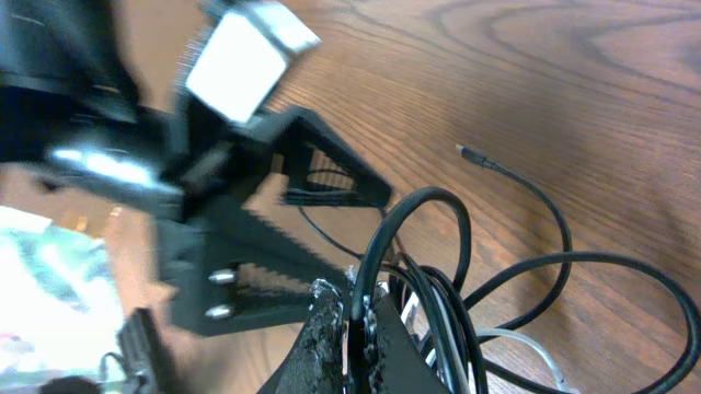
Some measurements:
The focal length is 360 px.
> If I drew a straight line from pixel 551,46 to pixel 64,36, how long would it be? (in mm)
414 mm
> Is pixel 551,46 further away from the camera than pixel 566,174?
Yes
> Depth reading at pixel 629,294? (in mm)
260 mm
